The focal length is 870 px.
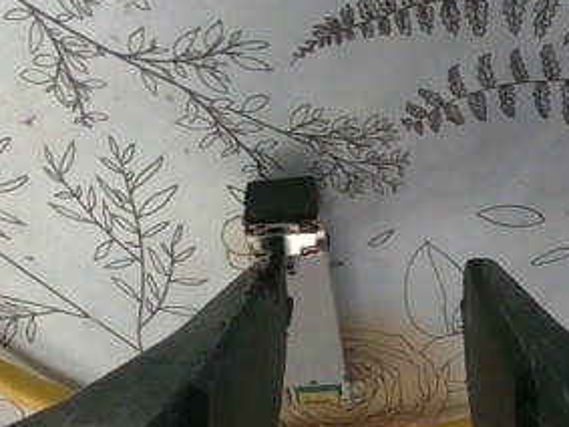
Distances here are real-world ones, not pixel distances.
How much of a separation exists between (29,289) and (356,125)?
0.246 feet

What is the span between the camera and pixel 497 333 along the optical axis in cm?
10.5

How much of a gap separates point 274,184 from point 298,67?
0.023 meters

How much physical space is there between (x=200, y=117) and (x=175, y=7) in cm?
2.1

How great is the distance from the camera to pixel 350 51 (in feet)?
0.458

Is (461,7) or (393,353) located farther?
(393,353)

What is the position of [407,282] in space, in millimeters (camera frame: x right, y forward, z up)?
(24, 171, -14)

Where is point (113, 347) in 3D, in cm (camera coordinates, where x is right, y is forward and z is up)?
(-3.5, 18.7, -2.8)

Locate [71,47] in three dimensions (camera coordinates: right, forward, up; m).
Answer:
(-0.034, 0.143, 0.027)

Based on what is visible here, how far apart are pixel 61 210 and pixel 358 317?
0.061m

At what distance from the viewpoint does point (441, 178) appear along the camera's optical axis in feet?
0.507

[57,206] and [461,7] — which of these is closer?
[461,7]

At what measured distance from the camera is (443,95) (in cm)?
14.4

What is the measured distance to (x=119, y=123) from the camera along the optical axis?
0.152 m

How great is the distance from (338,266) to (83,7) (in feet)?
0.220

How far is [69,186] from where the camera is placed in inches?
6.34

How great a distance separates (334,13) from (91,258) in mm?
70

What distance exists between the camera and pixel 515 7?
13.3 centimetres

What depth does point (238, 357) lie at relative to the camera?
10.5 cm

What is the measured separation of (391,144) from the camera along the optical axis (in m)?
0.151

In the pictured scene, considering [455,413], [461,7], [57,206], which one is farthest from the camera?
[455,413]

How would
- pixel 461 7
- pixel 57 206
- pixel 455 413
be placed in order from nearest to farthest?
pixel 461 7 → pixel 57 206 → pixel 455 413
